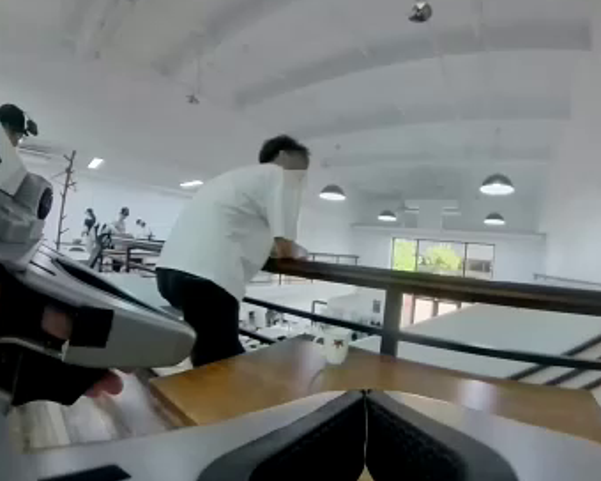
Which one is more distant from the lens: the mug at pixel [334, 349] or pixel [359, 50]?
pixel [359, 50]
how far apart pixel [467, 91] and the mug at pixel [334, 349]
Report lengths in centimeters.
386.4
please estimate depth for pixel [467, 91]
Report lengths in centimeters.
291.9
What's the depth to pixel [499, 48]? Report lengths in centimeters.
215.4
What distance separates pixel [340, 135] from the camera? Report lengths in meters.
4.590
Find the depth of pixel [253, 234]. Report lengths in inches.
41.9
